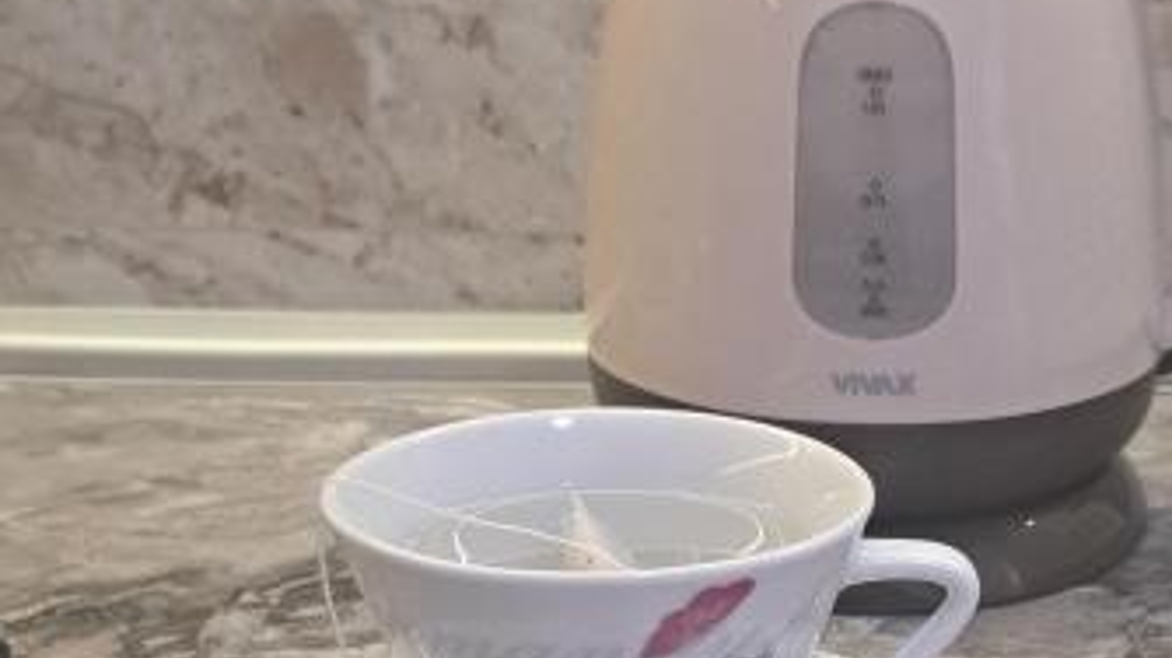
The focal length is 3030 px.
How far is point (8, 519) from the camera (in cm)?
78.9
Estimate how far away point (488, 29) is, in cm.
94.1
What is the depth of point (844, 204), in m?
0.707
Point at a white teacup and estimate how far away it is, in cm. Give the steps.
Location: (624, 652)
Edge pixels: (365, 596), (946, 645)
Size in the image = sqrt((946 - 365)^2 + (645 - 596)^2) = 583 px
Physical size: about 10.7 cm
Depth = focal length * physical size / size in the image = 3030 * 10.7 / 583 = 55.6 cm
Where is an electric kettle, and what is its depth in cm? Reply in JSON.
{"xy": [942, 127], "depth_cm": 70.4}
